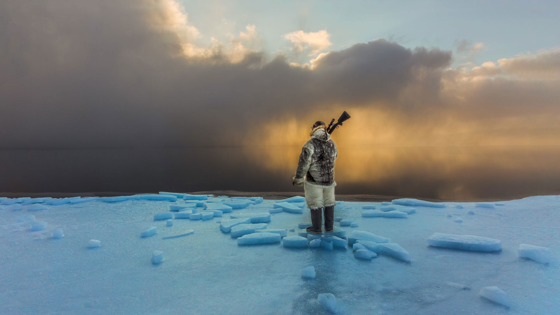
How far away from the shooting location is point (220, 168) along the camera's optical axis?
29703 mm

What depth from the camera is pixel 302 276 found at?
334 centimetres

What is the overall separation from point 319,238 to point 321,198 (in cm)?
77

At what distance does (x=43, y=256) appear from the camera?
13.7ft

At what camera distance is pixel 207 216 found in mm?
6316

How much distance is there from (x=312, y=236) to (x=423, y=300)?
224 cm

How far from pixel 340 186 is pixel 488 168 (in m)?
23.5

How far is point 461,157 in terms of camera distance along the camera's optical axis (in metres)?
49.2

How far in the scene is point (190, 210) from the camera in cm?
680

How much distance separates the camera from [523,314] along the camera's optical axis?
8.30 ft

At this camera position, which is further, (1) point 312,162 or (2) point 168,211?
(2) point 168,211

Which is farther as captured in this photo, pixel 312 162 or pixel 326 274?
pixel 312 162

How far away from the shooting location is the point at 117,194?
13.3m

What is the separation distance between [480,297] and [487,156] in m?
64.7

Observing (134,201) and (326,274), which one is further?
(134,201)

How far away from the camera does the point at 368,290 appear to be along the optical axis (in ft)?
9.89

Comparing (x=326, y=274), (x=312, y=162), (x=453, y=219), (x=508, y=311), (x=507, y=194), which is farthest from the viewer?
(x=507, y=194)

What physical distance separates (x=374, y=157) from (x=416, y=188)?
3237 centimetres

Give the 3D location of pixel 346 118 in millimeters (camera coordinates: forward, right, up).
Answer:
(5520, 1423, 835)

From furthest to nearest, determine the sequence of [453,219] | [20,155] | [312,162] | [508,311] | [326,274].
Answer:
[20,155] → [453,219] → [312,162] → [326,274] → [508,311]

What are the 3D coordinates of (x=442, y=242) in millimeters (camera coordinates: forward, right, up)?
(4301, 2708, -1416)

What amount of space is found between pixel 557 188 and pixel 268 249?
70.3ft

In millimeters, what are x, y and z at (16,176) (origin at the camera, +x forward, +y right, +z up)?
(21453, -21944, -1544)
